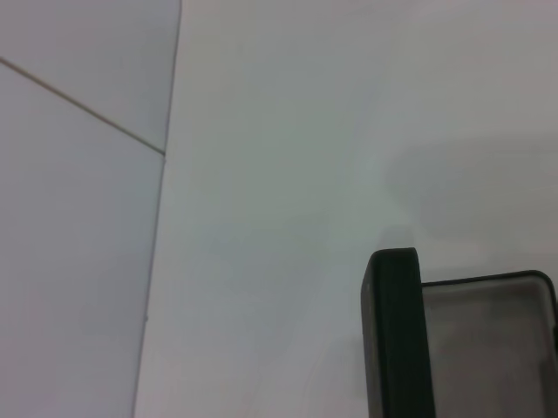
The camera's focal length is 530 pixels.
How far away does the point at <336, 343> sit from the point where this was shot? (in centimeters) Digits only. 30.0
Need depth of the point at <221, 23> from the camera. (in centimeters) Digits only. 47.7
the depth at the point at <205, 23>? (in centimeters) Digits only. 49.3
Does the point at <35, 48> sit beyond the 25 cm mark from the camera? yes
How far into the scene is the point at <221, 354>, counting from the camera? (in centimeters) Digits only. 34.5
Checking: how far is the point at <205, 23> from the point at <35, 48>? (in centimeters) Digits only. 17.6
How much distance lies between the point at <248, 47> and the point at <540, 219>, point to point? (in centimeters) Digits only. 27.6
